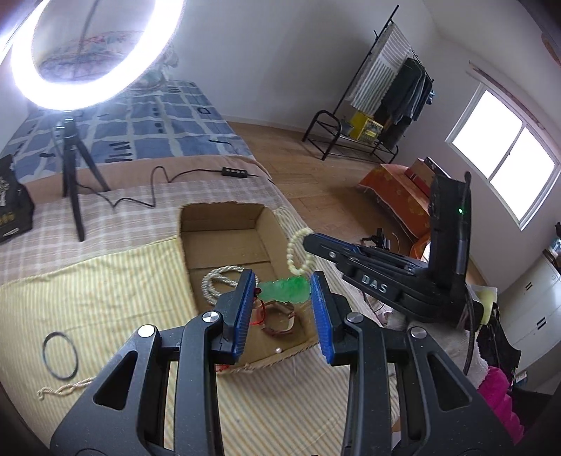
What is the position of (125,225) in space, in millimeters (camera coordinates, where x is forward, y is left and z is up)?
(315, 280, -6)

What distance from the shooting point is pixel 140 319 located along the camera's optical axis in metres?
0.23

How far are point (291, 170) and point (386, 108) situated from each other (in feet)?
4.51

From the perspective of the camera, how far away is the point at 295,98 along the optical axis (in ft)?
5.86

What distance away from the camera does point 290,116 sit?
1.94m

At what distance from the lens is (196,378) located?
0.144ft

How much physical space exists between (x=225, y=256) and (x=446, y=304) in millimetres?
327

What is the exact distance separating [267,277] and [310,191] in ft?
3.41

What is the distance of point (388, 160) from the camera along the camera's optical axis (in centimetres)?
287.3

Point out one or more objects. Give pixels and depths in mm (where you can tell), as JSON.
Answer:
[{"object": "brown bracelet", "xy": [281, 322]}, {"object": "pale rope necklace", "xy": [217, 276]}, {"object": "green jade pendant", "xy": [286, 289]}, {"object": "pale cord", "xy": [62, 389]}, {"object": "open cardboard box", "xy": [224, 242], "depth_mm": 380}, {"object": "black ring", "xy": [60, 354]}]

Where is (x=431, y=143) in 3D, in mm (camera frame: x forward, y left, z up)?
(2412, -2153, 1115)

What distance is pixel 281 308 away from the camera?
0.31 metres

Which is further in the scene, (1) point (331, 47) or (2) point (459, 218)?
(1) point (331, 47)

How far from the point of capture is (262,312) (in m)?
0.31

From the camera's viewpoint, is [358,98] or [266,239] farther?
[358,98]

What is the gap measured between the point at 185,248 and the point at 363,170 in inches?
84.35

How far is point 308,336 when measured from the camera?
0.31 metres
